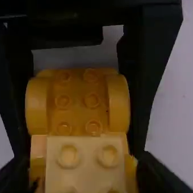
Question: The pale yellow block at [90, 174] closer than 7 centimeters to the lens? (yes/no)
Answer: no

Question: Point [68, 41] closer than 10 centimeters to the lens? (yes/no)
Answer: no

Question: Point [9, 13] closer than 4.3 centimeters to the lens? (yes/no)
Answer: no

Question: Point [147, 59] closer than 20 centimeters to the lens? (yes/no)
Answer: yes

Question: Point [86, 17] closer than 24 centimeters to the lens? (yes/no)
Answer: yes

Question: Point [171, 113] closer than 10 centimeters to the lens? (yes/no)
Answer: no

